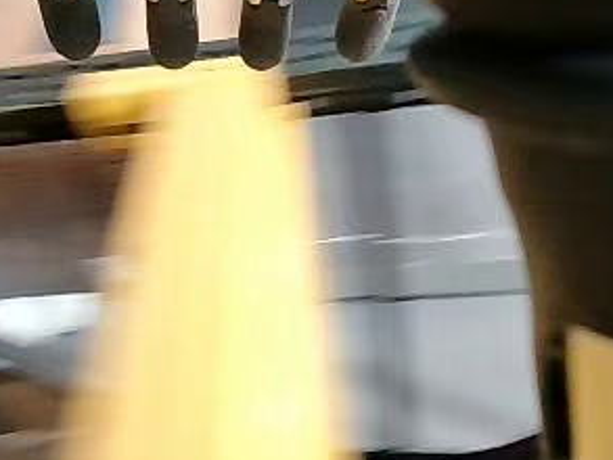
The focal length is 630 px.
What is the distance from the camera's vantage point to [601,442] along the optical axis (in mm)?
68

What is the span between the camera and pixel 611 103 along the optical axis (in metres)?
0.05

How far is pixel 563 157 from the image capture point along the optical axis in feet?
0.17

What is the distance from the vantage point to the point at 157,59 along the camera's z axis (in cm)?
16.9

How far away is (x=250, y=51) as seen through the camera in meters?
0.17

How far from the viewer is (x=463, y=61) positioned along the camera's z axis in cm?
5.7

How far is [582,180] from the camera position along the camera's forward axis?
54mm

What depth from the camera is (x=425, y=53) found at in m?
0.06

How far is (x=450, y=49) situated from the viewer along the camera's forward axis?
5.8cm
